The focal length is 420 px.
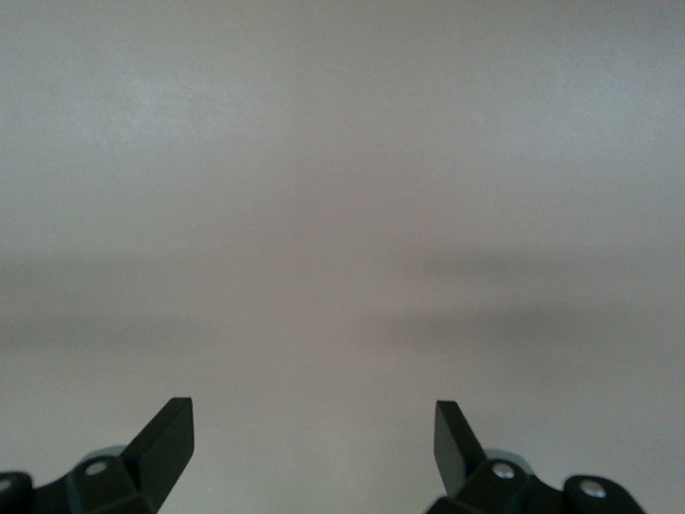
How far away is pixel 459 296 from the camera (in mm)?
514

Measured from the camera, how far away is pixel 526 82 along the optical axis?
460mm

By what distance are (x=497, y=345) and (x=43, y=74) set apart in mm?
616

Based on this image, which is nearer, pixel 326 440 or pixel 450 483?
pixel 450 483

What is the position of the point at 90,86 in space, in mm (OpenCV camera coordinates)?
(-281, -190, 452)

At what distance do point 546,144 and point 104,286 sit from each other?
553 millimetres

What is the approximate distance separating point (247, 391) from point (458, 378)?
0.902ft

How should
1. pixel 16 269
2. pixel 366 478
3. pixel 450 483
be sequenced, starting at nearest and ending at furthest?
pixel 450 483 < pixel 16 269 < pixel 366 478

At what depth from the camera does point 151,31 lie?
44.1 cm

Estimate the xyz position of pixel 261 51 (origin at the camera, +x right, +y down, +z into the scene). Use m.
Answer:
(-0.091, -0.225, 0.448)

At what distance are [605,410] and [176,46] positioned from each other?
0.696 m

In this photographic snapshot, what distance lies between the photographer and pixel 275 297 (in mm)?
510

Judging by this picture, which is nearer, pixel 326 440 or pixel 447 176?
pixel 447 176

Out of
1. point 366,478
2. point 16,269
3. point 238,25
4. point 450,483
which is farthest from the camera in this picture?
point 366,478

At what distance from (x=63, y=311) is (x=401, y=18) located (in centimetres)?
52.6

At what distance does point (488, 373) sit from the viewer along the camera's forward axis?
1.762ft

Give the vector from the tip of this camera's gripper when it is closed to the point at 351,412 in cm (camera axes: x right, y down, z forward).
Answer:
(1.9, 14.4, 38.3)

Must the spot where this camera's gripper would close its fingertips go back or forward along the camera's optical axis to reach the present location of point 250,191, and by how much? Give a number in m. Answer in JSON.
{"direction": "forward", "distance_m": 0.317}

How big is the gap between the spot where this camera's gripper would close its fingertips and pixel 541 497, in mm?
86

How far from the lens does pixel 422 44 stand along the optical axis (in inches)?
17.68

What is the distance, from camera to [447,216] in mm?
492

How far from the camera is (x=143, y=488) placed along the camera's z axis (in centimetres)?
11.4

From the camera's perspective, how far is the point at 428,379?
0.538 meters

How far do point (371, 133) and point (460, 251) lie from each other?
0.175 m

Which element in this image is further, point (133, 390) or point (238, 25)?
point (133, 390)

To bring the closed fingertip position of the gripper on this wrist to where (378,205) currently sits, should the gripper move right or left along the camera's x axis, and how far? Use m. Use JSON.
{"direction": "right", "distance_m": 0.050}

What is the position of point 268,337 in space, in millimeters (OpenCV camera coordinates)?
(-97, 100, 521)
